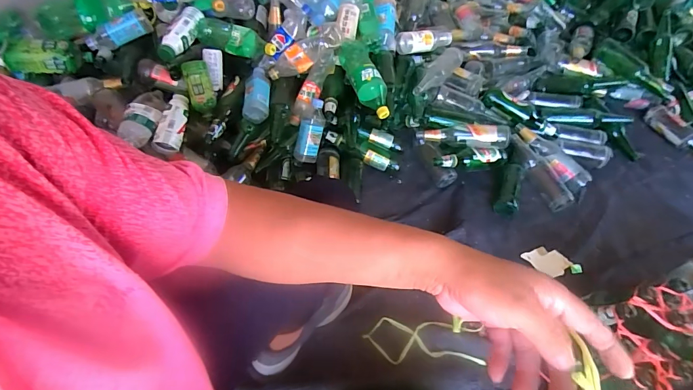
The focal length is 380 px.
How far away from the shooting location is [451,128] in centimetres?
111.6

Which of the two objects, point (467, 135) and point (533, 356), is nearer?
point (533, 356)

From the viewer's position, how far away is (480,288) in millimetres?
313

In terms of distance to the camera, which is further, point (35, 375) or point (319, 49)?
point (319, 49)

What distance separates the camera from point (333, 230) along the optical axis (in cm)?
37.2

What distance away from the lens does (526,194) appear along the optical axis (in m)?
1.110

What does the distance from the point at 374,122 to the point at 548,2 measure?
84.4 cm

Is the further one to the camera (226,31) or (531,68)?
(531,68)

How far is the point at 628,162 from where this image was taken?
118.9 centimetres

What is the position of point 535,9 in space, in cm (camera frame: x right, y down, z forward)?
(67.0, -65.6, 133.7)

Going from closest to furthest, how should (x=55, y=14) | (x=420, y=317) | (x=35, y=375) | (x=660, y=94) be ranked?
1. (x=35, y=375)
2. (x=420, y=317)
3. (x=55, y=14)
4. (x=660, y=94)

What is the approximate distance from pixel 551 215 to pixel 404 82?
0.583 meters

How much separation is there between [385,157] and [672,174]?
0.893 metres

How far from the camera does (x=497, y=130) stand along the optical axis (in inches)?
42.61

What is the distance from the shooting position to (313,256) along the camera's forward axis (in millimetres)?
377

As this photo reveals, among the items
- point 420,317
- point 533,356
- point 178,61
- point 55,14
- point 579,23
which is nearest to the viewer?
point 533,356

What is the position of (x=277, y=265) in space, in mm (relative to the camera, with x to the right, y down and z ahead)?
(-71, 72, 388)

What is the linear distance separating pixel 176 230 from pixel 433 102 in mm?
973

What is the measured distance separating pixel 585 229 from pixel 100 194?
1.143m

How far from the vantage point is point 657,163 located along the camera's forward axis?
3.908 ft

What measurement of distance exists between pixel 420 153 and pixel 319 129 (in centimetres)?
33.4

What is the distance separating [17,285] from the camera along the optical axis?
0.209m

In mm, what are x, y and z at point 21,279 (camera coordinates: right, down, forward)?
(-182, 47, 212)
